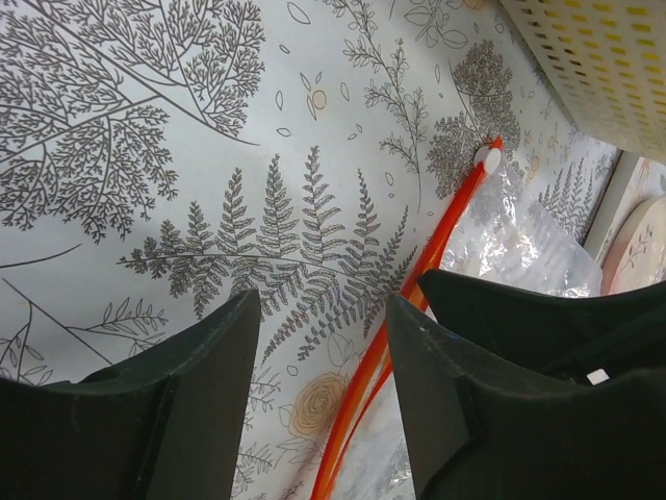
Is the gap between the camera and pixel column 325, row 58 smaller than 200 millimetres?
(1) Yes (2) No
(1) Yes
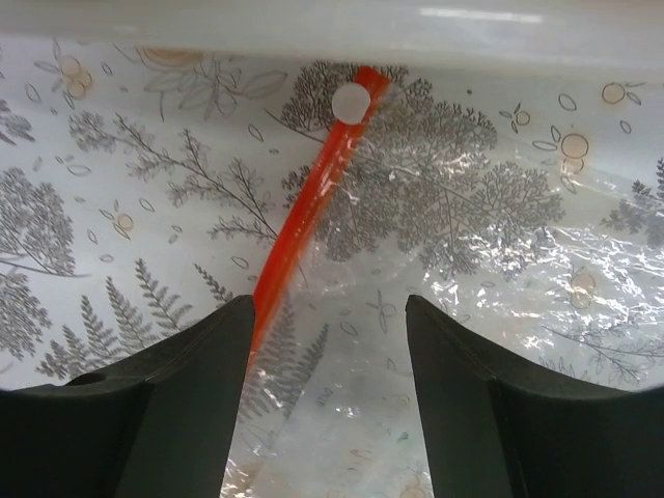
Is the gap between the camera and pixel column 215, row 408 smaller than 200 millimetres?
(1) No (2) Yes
(2) Yes
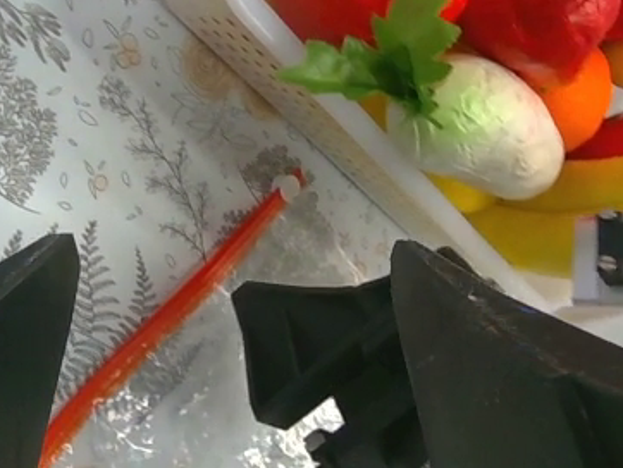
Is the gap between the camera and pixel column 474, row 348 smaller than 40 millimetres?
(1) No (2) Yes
(1) No
